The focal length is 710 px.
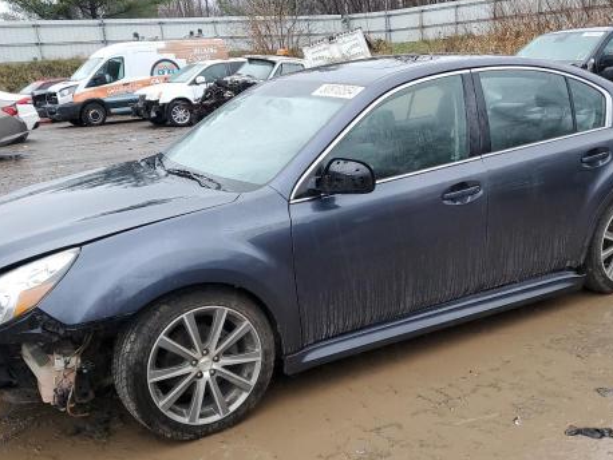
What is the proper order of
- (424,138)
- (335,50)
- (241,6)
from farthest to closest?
(241,6)
(335,50)
(424,138)

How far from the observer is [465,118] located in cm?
387

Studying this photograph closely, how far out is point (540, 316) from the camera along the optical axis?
4343mm

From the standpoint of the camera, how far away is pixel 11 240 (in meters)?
3.12

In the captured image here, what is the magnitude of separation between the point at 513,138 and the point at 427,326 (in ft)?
3.94

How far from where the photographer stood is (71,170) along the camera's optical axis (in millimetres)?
11587

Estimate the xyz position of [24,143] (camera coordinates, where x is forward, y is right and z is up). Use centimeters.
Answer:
(1670, -654, 200)

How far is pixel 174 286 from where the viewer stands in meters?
3.01

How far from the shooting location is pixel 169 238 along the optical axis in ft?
10.0

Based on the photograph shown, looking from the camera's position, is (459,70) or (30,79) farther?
(30,79)

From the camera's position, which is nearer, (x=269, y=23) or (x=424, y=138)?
(x=424, y=138)

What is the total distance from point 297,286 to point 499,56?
200 centimetres

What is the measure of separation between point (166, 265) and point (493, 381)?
69.1 inches

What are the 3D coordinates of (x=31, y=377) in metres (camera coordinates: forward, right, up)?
(3.04, -1.17, -0.63)

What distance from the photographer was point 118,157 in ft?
42.4

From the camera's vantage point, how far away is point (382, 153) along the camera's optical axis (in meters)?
3.62

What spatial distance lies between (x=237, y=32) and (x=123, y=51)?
47.0 feet

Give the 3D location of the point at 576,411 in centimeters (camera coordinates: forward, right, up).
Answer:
(323, 126, -85)

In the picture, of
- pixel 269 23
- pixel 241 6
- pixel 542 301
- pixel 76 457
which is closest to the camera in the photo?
pixel 76 457

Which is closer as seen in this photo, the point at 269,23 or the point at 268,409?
the point at 268,409

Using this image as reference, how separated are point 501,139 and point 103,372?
7.98ft

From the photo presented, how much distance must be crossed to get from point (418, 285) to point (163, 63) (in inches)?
734

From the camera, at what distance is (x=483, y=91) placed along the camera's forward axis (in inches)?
155
